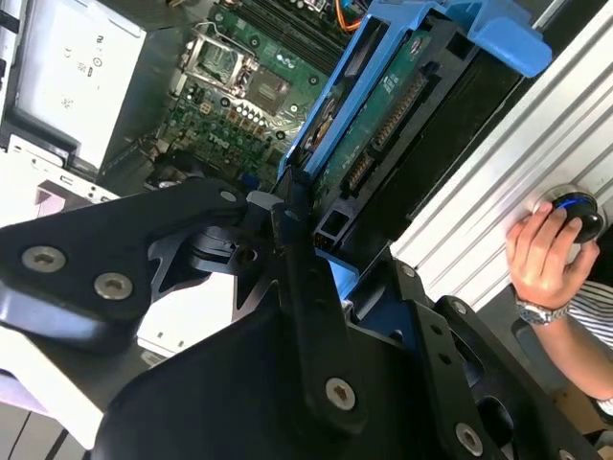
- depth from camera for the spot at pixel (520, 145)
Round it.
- 47 centimetres
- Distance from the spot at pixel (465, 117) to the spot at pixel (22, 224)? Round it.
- 11 centimetres
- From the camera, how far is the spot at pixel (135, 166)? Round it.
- 39 centimetres
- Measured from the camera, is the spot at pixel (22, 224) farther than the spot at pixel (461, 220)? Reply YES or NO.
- NO
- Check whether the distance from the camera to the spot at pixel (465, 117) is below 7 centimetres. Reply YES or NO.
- NO
